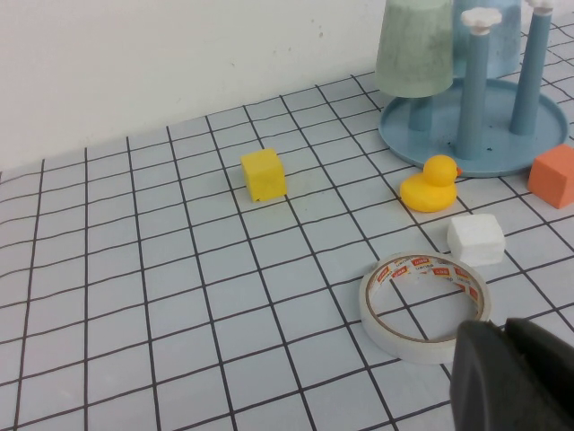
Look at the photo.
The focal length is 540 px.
At what distance from the camera does point <278, 105> appear?
Options: 68 centimeters | 44 centimeters
68 centimeters
what depth is point <74, 115> at
Options: 110 centimeters | 338 centimeters | 63 centimeters | 193 centimeters
63 centimeters
How much more depth does point <68, 20> have than point <303, 263>?
Options: 10 centimeters | 7 centimeters
10 centimeters
Point <464, 178> and point <305, 84>: which of them is farther from the lens?
Options: point <305, 84> | point <464, 178>
point <305, 84>
Please determine how far apart point <74, 115> and point <303, 263> are.
Options: 84 centimeters | 22 centimeters | 54 centimeters | 34 centimeters
34 centimeters
